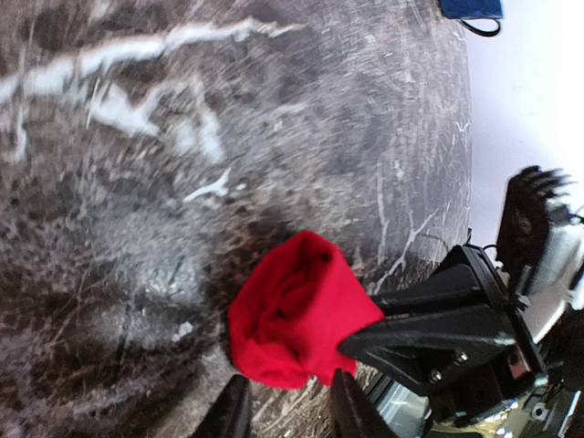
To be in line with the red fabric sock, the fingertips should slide 0.4 centimeters right.
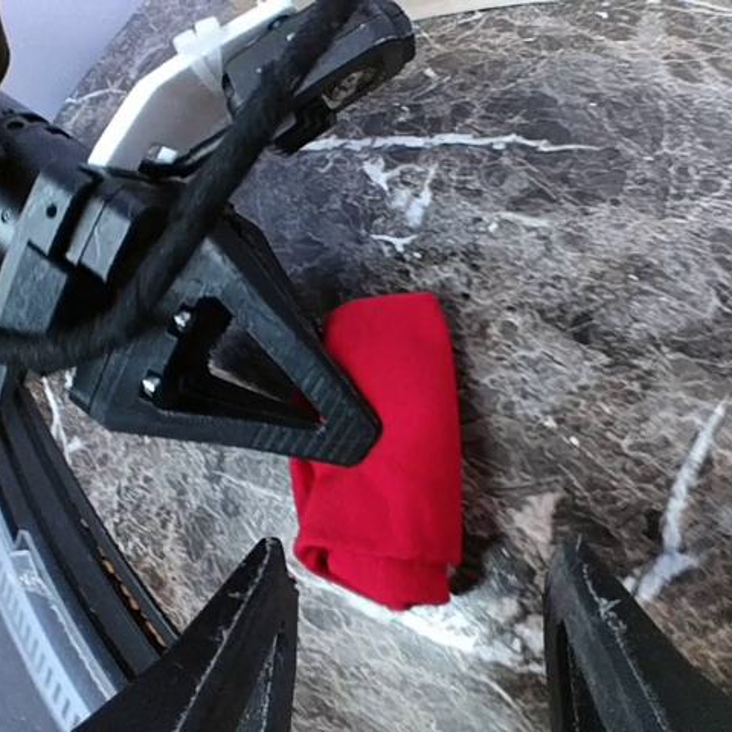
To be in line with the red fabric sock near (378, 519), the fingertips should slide 1.2 centimeters left.
